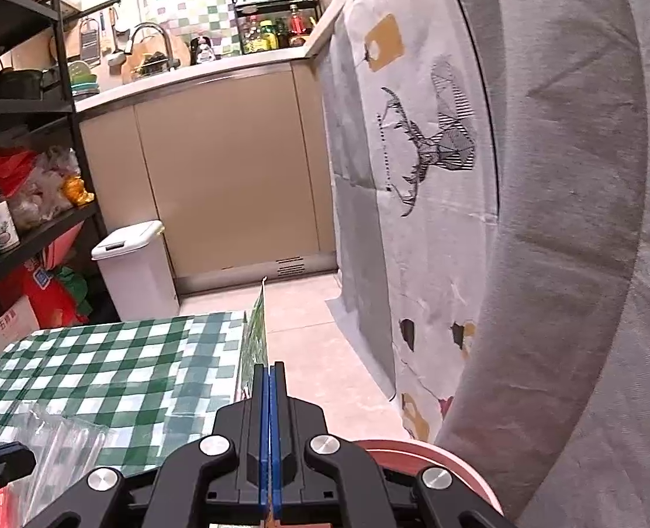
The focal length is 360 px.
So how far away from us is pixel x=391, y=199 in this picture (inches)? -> 21.8 inches.
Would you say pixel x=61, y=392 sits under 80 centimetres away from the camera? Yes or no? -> Yes.
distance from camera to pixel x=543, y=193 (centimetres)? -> 20.9 centimetres.
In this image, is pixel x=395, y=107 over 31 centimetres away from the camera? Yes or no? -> Yes.
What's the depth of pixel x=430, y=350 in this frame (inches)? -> 20.6 inches.
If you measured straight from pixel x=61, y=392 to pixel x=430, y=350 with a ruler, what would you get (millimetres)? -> 549 millimetres.
